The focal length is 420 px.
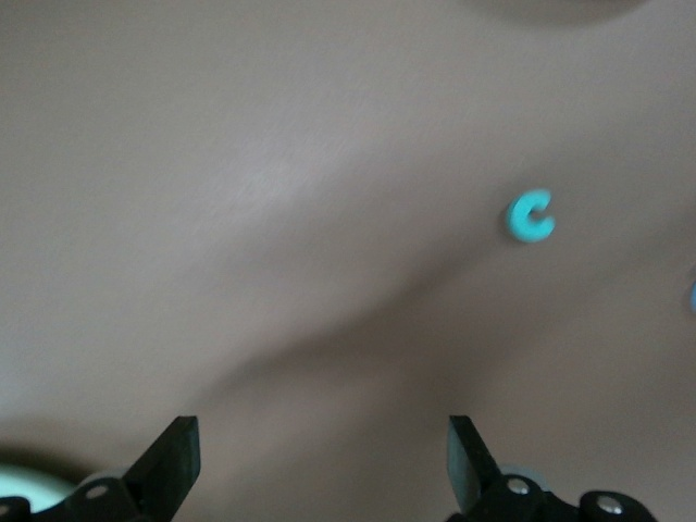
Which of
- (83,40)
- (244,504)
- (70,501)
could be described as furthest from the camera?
(244,504)

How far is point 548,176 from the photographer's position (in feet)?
0.745

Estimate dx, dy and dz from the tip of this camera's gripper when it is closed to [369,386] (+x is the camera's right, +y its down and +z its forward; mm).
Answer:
(20, 6, 75)

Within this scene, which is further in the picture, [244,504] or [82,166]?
[244,504]

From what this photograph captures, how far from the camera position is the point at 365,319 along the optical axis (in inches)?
9.20

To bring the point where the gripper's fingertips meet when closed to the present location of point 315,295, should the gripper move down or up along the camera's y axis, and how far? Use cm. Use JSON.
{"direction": "up", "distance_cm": 4.6}

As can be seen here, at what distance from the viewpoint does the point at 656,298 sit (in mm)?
240

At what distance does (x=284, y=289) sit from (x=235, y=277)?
0.027 m

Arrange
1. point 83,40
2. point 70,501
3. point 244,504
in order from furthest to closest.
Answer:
point 244,504 → point 83,40 → point 70,501

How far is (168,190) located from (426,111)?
14.1 cm

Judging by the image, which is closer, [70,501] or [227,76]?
[70,501]

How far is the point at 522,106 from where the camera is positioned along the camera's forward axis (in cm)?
22.1

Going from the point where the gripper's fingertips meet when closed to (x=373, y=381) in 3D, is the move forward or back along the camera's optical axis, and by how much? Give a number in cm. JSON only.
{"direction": "forward", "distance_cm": 7.5}

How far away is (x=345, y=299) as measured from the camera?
9.11 inches

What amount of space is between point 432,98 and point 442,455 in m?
0.201

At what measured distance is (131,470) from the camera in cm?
11.6

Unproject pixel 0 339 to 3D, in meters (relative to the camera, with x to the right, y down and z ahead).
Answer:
(-0.190, 0.040, 0.226)

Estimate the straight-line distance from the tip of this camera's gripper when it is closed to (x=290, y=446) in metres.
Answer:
0.092

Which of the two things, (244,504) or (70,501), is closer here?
(70,501)

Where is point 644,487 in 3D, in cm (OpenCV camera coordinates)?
(18.0, 13.6, 25.7)

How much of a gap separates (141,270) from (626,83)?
0.909 ft

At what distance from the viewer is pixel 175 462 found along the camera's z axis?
12.9 cm

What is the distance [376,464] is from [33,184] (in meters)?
0.242

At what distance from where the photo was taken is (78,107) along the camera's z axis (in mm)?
211

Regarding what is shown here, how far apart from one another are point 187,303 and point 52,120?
4.51 inches

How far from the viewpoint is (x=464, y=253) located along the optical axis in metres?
0.231

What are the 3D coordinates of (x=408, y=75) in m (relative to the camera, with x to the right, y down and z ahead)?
(0.029, -0.098, 0.216)
